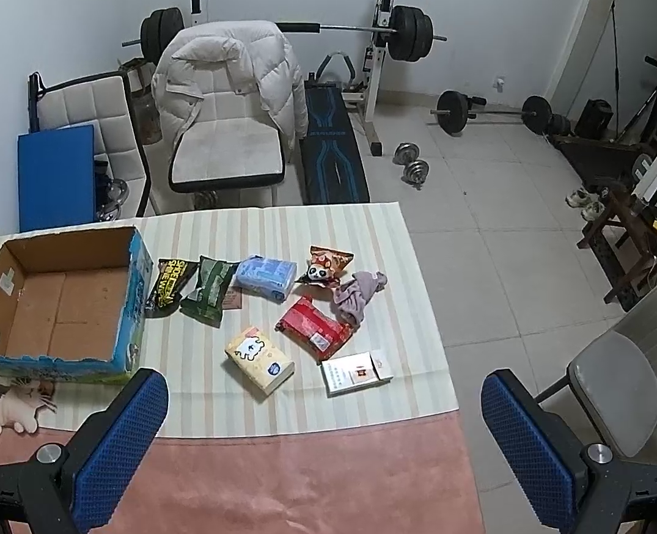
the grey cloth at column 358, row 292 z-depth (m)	0.65
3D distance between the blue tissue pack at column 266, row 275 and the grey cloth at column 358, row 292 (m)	0.17
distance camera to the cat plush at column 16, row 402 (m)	0.49
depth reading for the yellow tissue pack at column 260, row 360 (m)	0.57
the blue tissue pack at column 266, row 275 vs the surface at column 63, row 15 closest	blue tissue pack at column 266, row 275
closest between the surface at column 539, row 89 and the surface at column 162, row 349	surface at column 162, row 349
